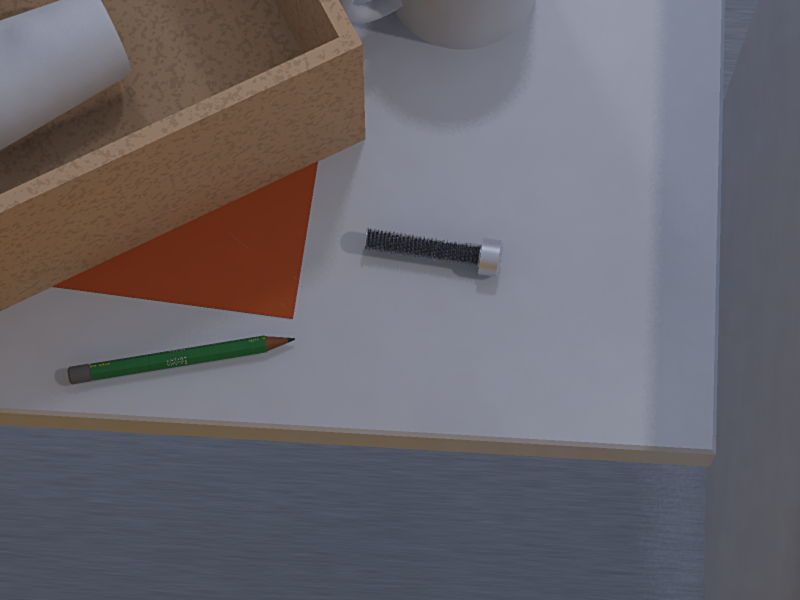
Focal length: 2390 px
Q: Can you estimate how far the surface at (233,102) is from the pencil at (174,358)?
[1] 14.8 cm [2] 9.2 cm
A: [1] 14.8 cm
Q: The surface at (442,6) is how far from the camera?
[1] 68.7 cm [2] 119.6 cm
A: [2] 119.6 cm
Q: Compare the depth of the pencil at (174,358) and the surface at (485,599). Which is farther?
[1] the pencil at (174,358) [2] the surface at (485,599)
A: [2] the surface at (485,599)
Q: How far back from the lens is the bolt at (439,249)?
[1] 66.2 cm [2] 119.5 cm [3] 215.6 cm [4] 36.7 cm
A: [2] 119.5 cm
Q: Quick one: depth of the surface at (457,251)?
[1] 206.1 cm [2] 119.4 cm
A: [2] 119.4 cm
